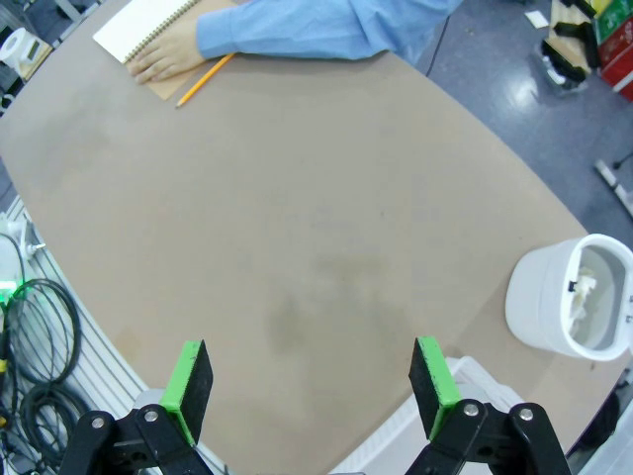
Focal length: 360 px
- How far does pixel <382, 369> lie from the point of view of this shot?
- Its depth is about 42.7 cm.
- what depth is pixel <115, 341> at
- That's 44.9 cm.
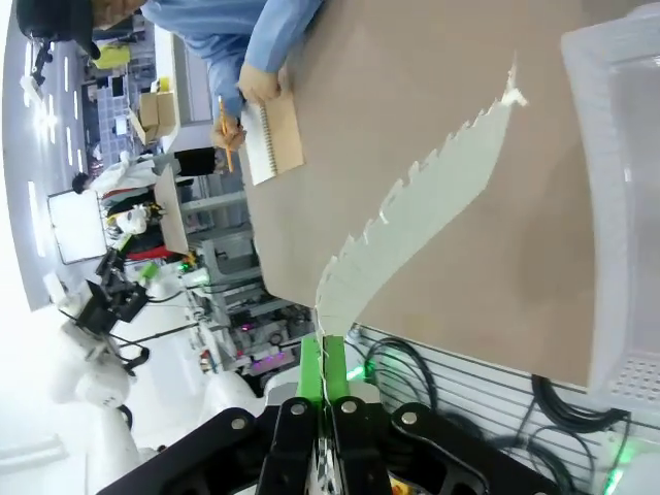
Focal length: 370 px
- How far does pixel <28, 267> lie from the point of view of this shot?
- Its depth is about 339.8 cm.
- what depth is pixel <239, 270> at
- That's 284.7 cm.
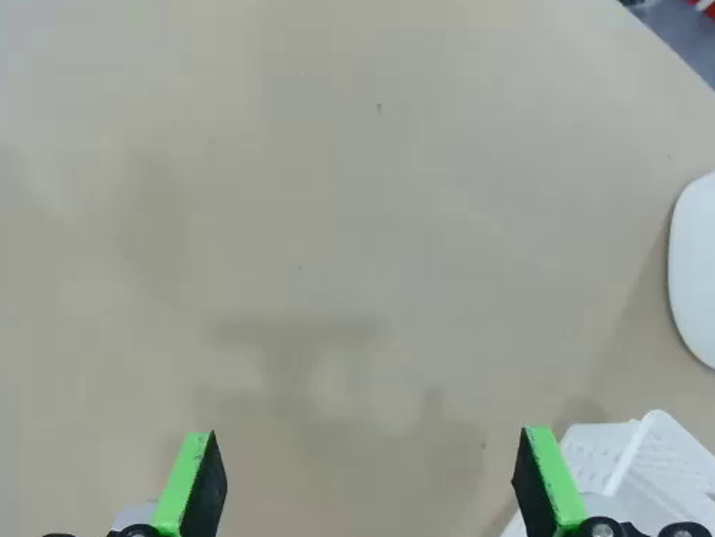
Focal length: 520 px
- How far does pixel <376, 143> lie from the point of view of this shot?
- Its depth is about 27.1 cm.
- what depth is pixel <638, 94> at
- That's 30.6 cm.
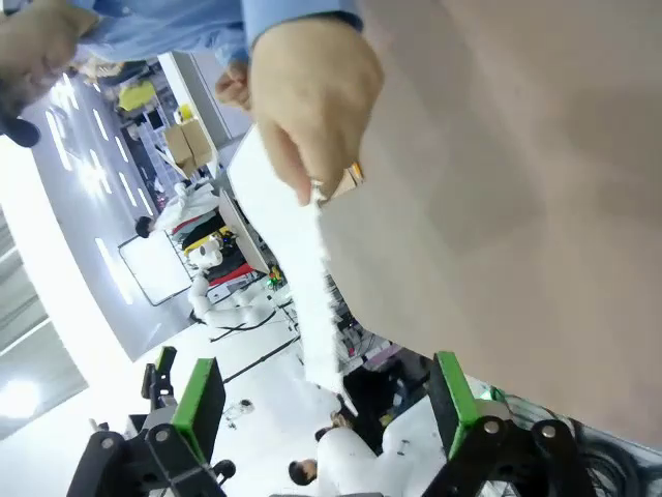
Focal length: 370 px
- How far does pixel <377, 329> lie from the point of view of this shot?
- Its depth is about 78.4 cm.
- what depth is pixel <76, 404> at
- That's 331.0 cm.
